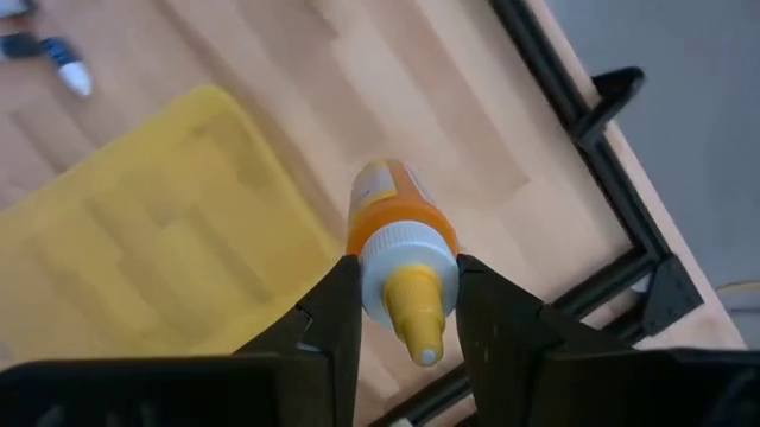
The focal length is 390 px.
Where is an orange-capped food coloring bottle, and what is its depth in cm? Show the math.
Position in the image: (401, 236)
Endpoints: (361, 263), (456, 263)
Size in pixels = 456 - 361 = 95 px
Physical size ~ 2.4 cm
Depth = focal length * physical size / size in pixels = 390 * 2.4 / 95 = 9.9 cm
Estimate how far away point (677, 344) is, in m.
0.384
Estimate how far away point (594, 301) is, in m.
0.368
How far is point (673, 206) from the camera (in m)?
1.247
